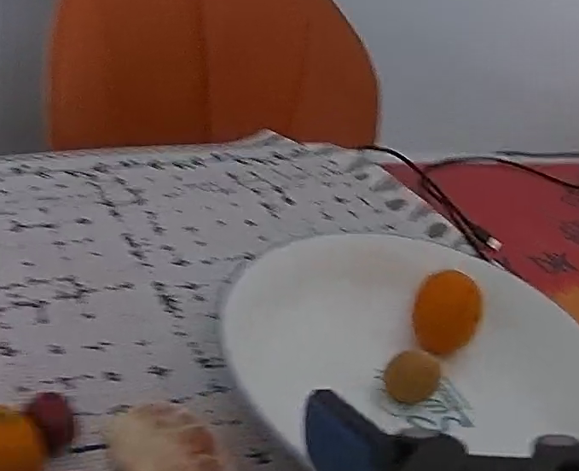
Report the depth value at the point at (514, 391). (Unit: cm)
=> 31.9 centimeters
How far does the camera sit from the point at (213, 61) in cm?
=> 81.7 centimeters
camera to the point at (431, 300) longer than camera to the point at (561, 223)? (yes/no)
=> no
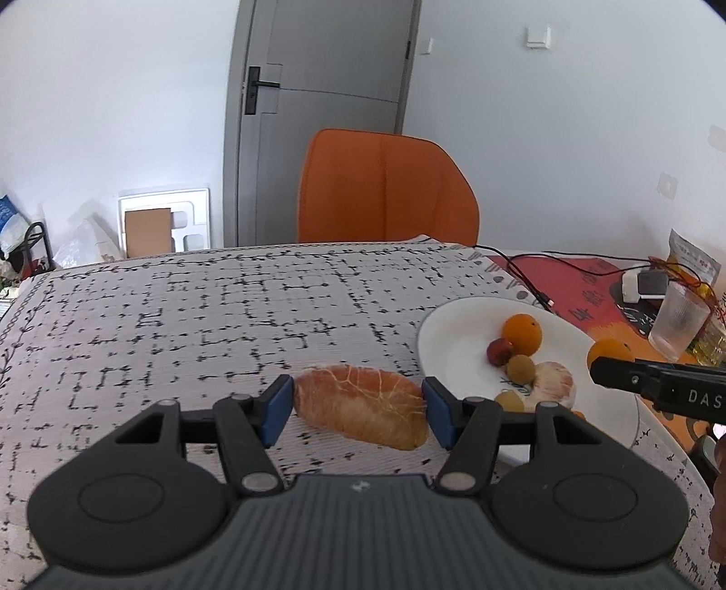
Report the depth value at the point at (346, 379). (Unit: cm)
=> 14.1 centimeters
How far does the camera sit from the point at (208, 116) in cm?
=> 124.6 centimeters
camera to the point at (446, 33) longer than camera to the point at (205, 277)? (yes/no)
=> yes
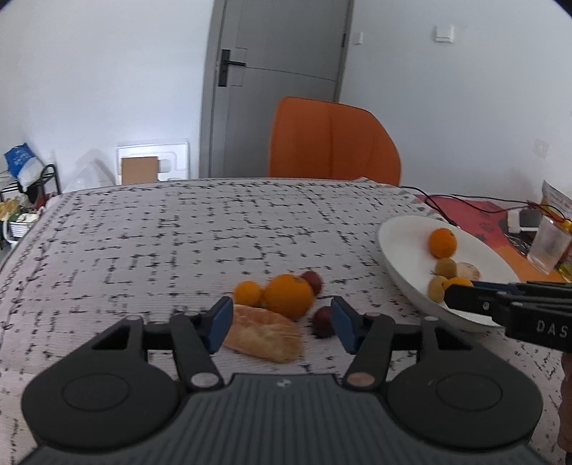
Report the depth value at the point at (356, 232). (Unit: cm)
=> 34.7 centimeters
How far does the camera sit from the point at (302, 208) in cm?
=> 38.5 centimeters
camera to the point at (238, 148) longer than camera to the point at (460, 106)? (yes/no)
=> yes
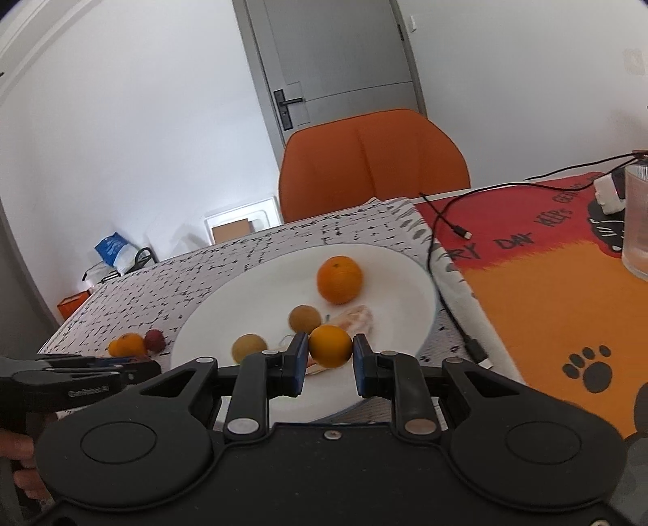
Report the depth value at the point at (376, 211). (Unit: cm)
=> 45.0 centimeters
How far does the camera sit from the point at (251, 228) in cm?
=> 175.1 centimeters
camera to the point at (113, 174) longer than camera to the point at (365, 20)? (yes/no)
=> yes
